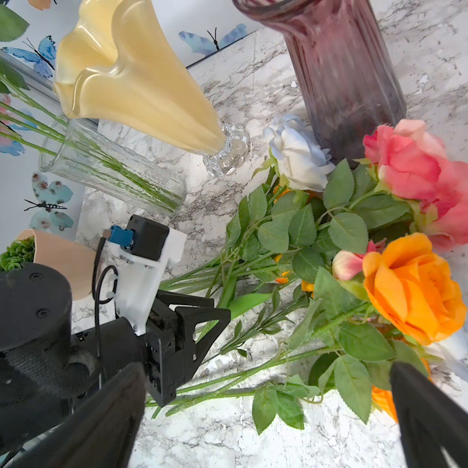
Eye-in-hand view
To point the jaws dead-on at the pink rose at (419, 174), how much should they move horizontally and vertically in the gripper's frame? Answer in m. Round it.
=> right by 0.12 m and up by 0.03 m
What forward distance along the gripper's pointing direction separates the fingertips from the pink rose at (419, 174)? Answer in m. Round it.
=> 0.15 m
how far do I still have to push forward to be even with the orange rose at (413, 291)
Answer in m. Round it.
=> 0.08 m
How far should you strafe to line up with the orange rose at (413, 291)? Answer in m. Round it.
=> right by 0.10 m
